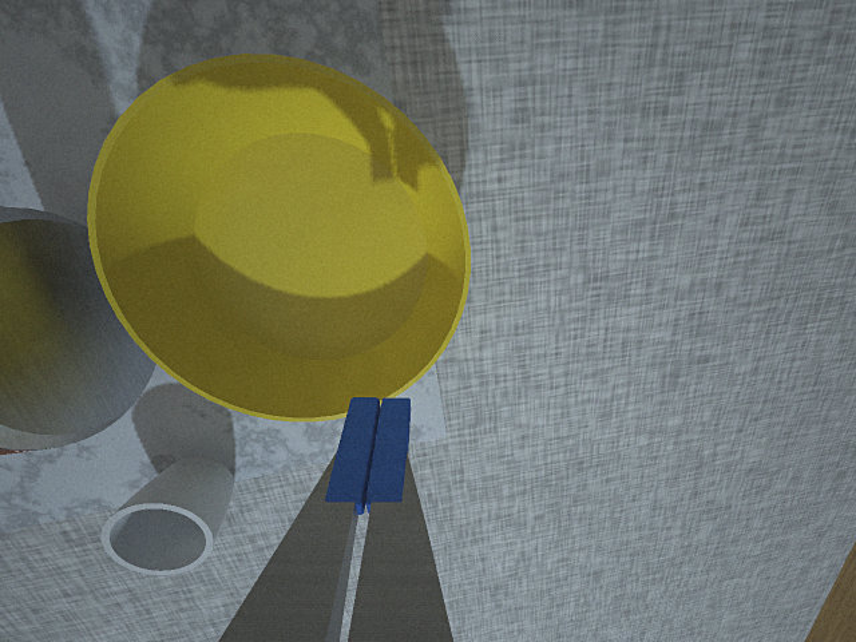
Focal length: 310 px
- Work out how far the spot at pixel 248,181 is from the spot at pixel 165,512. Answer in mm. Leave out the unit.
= 198
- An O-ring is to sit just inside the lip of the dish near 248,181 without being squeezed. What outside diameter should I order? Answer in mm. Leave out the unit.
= 134
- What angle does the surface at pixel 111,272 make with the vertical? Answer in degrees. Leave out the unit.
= 3
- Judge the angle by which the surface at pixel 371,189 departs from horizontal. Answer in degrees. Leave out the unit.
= 0
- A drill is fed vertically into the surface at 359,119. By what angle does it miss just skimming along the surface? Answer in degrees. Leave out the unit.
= 19
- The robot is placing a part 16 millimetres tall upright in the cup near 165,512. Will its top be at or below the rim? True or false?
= True
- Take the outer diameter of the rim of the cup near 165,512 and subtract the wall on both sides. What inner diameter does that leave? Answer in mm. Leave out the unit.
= 44
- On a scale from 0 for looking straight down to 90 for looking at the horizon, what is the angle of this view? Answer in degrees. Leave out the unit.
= 20
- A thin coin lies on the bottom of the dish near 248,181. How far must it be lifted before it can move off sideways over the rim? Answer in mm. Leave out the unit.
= 37
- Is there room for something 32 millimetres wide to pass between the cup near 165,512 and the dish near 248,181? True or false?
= True
